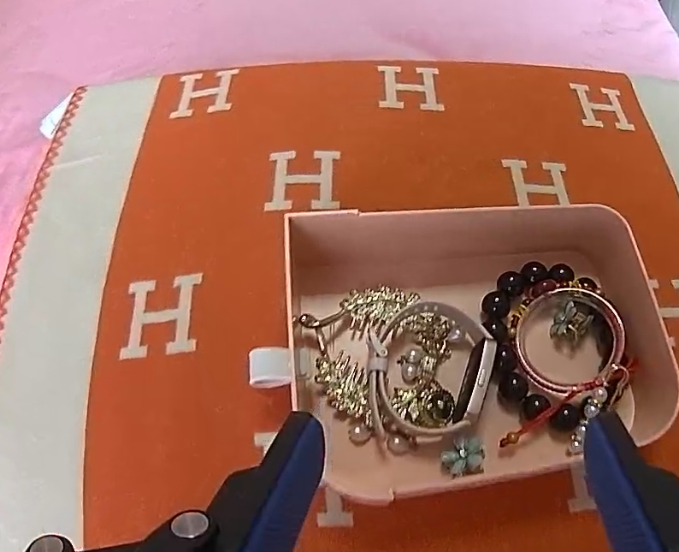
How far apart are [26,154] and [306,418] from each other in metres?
0.57

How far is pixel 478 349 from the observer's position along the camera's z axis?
9.65 inches

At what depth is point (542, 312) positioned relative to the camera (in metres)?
0.27

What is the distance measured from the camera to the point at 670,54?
1.954 ft

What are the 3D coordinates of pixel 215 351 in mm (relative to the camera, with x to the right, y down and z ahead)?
(-66, 38, 270)

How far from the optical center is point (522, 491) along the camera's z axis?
0.23 m

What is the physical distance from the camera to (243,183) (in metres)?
0.32

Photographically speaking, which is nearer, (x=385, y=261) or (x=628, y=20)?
(x=385, y=261)

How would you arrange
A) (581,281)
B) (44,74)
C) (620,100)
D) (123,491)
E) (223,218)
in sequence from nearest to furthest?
(123,491)
(581,281)
(223,218)
(620,100)
(44,74)

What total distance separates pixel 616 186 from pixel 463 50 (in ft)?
1.10

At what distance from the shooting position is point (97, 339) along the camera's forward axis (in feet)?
0.90

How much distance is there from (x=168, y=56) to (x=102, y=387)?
1.522 feet

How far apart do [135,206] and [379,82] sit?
18.9 cm

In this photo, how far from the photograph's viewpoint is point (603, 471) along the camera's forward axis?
9.3cm

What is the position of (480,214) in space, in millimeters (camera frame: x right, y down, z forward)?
(69, -31, 253)

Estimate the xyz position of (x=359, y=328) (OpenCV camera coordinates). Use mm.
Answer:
(10, 26, 267)

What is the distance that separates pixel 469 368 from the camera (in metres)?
0.24

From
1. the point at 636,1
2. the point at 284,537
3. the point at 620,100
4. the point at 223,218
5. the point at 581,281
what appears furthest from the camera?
the point at 636,1

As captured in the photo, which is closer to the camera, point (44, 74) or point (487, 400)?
point (487, 400)

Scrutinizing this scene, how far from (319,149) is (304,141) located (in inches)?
0.49

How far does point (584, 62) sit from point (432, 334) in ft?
1.64

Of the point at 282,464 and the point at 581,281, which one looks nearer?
the point at 282,464

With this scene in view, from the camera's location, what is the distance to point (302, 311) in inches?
10.76
